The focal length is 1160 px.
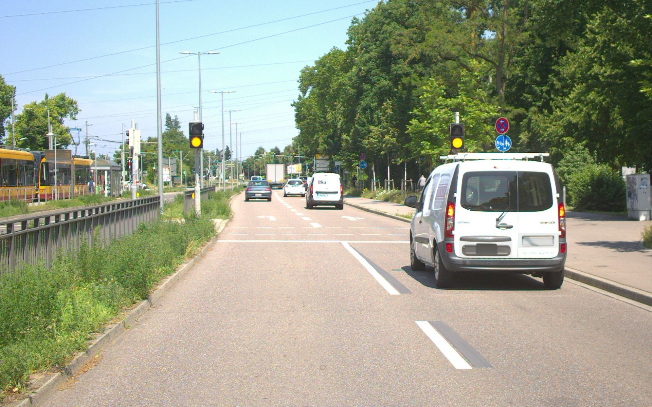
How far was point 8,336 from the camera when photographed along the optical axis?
8.55 m

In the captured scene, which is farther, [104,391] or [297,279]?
[297,279]

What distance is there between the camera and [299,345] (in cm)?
1060

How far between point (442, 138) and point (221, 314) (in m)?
44.7

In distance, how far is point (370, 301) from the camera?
14.4 meters

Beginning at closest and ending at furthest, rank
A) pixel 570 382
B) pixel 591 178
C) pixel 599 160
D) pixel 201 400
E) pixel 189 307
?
pixel 201 400 < pixel 570 382 < pixel 189 307 < pixel 591 178 < pixel 599 160

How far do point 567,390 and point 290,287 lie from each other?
8.03 meters

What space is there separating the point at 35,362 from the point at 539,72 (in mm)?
58142

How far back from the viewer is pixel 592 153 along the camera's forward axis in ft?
172

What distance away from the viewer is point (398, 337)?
1110cm

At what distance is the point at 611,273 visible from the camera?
17192 millimetres

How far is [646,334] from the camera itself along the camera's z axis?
1151cm

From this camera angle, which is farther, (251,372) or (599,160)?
(599,160)

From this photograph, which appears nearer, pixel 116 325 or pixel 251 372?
pixel 251 372

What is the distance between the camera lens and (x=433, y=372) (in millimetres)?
9105

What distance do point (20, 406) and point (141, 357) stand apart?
2.60 metres

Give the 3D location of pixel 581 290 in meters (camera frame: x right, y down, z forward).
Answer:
(3.56, 1.25, 16.08)

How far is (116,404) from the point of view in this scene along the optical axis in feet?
25.7

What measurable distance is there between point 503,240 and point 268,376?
699cm

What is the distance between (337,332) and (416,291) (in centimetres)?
441

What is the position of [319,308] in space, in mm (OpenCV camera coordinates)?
(-53, 1269, 13569)

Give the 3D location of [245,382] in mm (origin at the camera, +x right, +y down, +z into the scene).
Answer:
(-582, 1342, 8568)

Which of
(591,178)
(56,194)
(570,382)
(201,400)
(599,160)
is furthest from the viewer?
(56,194)
